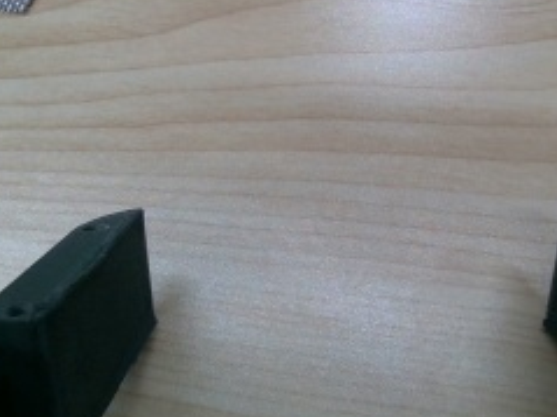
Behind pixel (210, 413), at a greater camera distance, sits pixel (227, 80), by 4 centimetres.
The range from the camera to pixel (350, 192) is 12 centimetres.
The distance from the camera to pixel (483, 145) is 12 centimetres.
